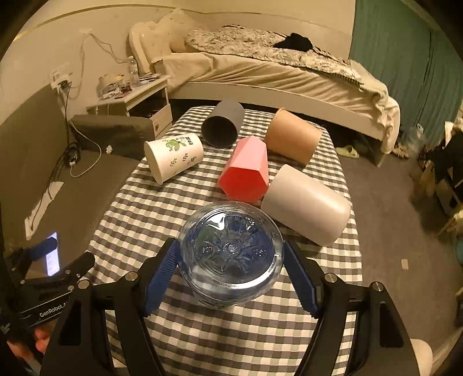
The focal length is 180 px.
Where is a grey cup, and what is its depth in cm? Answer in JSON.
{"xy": [222, 124], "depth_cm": 30.4}
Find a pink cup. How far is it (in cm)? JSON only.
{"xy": [246, 171], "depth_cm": 21.4}
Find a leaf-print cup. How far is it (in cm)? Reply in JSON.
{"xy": [173, 156], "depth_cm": 24.0}
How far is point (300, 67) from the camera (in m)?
0.873
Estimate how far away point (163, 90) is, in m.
1.041
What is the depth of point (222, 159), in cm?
31.5
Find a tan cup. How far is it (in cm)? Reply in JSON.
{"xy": [292, 138], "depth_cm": 27.2}
